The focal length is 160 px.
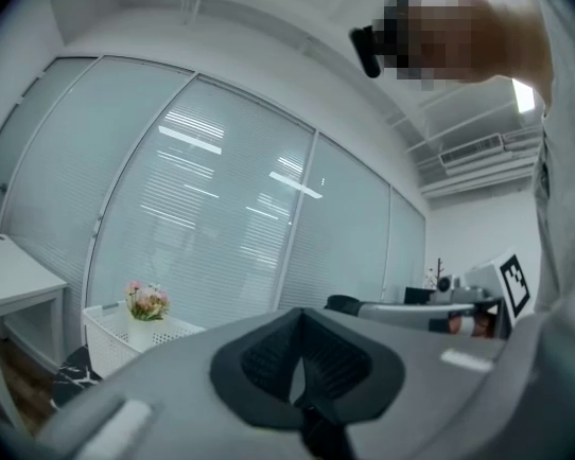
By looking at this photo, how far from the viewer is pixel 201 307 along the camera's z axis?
757 millimetres

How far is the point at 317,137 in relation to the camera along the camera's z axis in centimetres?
119.5

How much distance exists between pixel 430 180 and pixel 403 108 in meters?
1.27

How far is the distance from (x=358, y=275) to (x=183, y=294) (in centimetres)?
122.4

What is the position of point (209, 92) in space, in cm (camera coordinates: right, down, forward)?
(-56.6, -98.9, 88.0)

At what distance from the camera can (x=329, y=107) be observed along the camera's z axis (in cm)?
130.0

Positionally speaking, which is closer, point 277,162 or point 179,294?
point 179,294

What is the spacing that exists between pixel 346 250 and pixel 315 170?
2.171ft

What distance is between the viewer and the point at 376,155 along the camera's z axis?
4.891 ft

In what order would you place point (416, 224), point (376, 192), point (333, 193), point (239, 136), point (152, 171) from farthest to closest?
point (416, 224) > point (376, 192) > point (333, 193) > point (239, 136) > point (152, 171)

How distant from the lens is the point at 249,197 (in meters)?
0.94

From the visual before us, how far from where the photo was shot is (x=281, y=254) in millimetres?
978

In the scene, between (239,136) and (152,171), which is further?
(239,136)

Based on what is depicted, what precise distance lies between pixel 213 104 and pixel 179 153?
1.484 ft

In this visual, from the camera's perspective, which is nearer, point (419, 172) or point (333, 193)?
point (333, 193)

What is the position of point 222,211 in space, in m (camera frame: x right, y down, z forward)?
(-0.369, -0.105, 0.868)

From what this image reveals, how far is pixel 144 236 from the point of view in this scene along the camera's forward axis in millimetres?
674

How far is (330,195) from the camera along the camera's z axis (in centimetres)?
118.2

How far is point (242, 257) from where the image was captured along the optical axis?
88.5 cm

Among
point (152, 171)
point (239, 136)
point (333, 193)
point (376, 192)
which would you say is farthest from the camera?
point (376, 192)

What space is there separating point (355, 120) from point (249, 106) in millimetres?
1131

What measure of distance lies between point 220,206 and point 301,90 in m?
1.29

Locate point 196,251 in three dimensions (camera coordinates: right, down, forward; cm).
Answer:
(-48.4, 11.5, 78.8)
